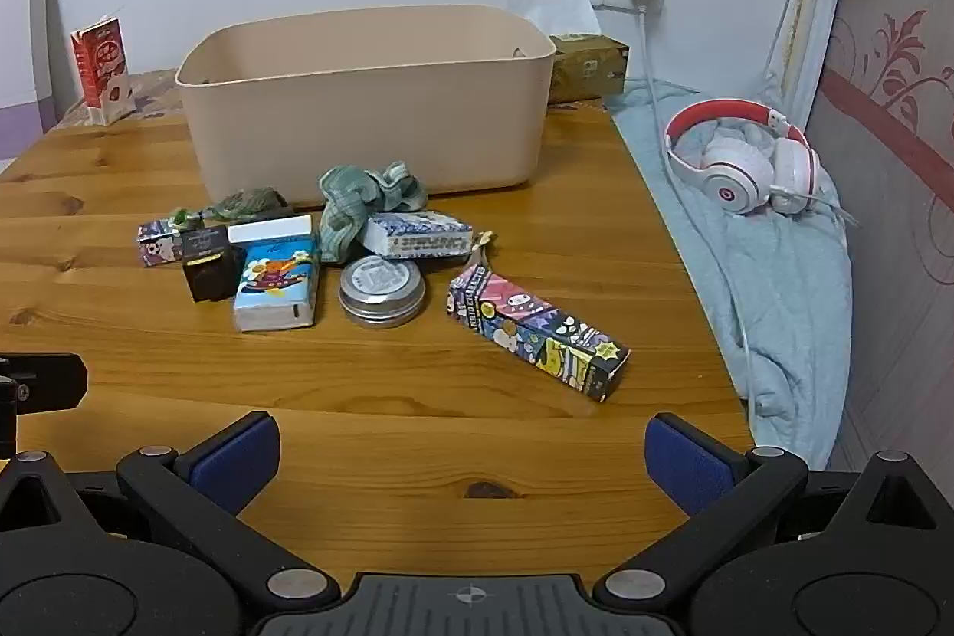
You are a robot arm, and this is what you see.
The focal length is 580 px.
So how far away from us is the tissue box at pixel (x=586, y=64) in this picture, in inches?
23.8 inches.
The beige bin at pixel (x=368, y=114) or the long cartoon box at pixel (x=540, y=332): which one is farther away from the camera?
The beige bin.
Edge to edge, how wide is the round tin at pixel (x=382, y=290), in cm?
5.2 centimeters.
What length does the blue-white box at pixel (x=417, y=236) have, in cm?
7.4 centimeters.
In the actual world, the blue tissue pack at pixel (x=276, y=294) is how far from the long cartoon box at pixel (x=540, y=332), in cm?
15.4 centimeters.
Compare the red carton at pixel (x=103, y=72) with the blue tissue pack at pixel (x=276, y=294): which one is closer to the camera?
The blue tissue pack.
